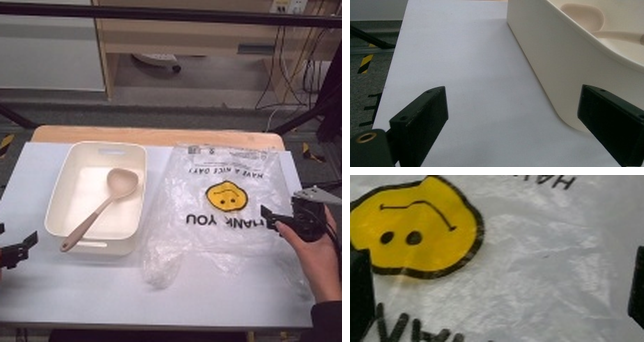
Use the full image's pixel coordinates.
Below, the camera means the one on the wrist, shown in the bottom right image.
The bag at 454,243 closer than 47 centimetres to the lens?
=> Yes
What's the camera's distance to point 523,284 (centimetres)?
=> It's 20.4 centimetres away.
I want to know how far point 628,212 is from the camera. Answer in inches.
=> 9.4 inches or so.
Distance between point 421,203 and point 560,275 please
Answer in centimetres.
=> About 11.1 centimetres apart.
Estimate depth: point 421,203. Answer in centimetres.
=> 22.9 centimetres.
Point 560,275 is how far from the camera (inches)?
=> I'd estimate 8.2 inches.
